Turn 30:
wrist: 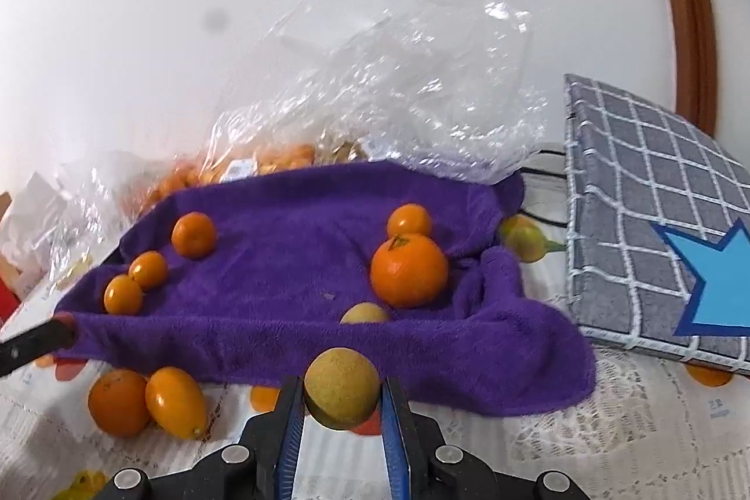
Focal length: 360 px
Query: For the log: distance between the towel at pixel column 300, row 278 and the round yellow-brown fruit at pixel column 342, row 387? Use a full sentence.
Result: The distance of the towel at pixel column 300, row 278 from the round yellow-brown fruit at pixel column 342, row 387 is about 151 mm.
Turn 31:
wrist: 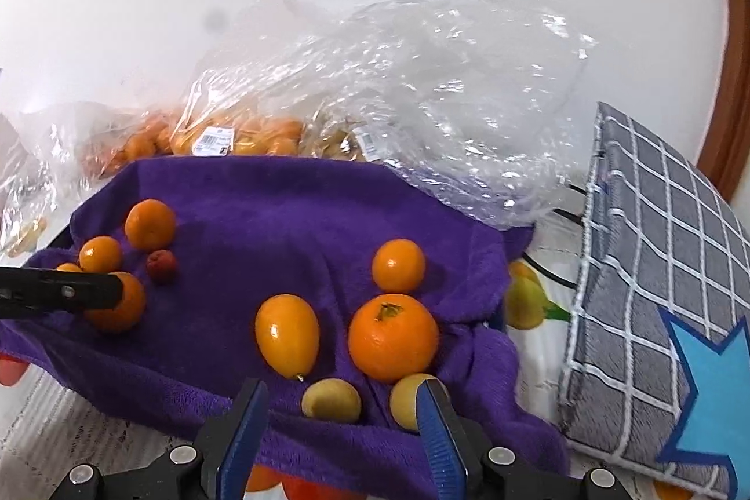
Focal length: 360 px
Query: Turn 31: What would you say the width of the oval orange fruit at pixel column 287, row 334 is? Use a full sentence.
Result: For the oval orange fruit at pixel column 287, row 334, the width is 32 mm.
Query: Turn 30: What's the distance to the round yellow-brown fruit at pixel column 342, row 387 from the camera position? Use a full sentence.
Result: The scene depth at the round yellow-brown fruit at pixel column 342, row 387 is 104 mm.
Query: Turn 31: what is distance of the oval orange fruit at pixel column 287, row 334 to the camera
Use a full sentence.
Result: By my estimate, the oval orange fruit at pixel column 287, row 334 is 167 mm from the camera.
